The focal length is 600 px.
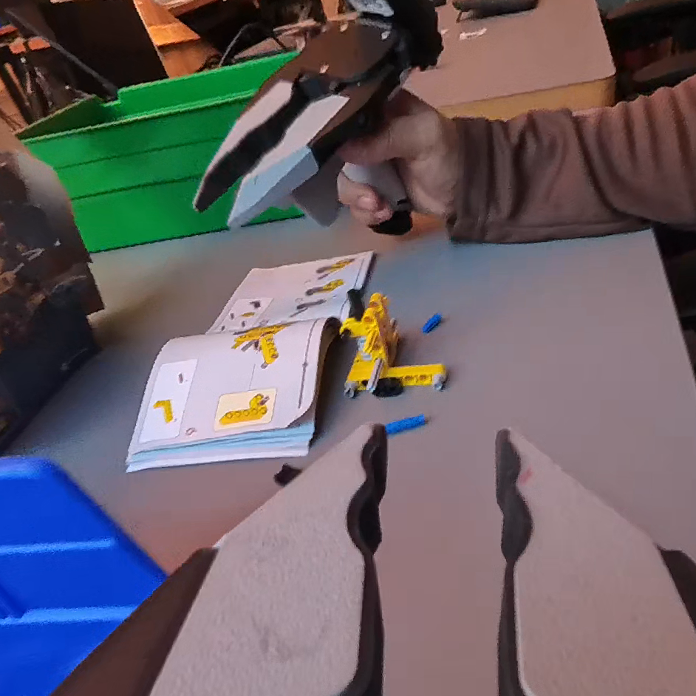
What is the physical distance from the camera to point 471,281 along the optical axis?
0.415 metres

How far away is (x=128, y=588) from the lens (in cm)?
16.7

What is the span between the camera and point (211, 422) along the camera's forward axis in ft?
1.059

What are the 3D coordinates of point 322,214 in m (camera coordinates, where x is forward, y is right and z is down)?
(0.428, -0.011, -0.081)

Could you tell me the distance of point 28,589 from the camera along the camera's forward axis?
175 mm

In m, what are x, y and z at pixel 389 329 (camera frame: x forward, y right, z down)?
(0.343, 0.026, -0.007)

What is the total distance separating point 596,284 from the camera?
1.208ft

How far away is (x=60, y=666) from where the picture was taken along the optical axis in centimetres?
18.9

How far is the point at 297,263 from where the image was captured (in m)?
0.513

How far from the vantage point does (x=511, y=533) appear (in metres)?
0.100

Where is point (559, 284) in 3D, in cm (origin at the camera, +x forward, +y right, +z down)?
(38.0, 13.7, -3.8)

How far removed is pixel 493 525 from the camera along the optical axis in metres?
0.225

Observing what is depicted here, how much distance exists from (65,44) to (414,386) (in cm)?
96.0
